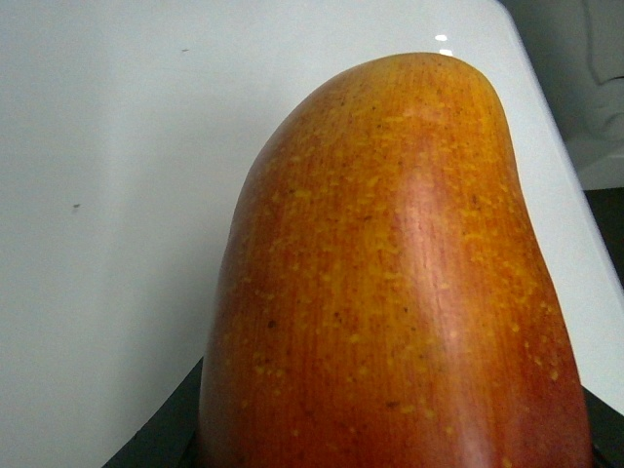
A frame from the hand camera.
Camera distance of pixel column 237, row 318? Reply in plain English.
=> Pixel column 237, row 318 appears at a camera distance of 61 mm.
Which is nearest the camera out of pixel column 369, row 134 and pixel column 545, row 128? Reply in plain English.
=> The nearer to the camera, of pixel column 369, row 134 and pixel column 545, row 128, is pixel column 369, row 134.
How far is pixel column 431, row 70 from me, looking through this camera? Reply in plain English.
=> From where the picture was taken, pixel column 431, row 70 is about 67 mm away.
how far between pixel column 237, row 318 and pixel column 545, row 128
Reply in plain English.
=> Measured in 3D, the distance from pixel column 237, row 318 to pixel column 545, row 128 is 186 mm.
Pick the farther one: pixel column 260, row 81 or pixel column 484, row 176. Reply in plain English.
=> Comparing how far pixel column 260, row 81 and pixel column 484, row 176 are from the camera, the farther is pixel column 260, row 81.
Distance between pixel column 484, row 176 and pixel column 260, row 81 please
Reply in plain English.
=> As the crow flies, pixel column 484, row 176 to pixel column 260, row 81 is 119 mm.
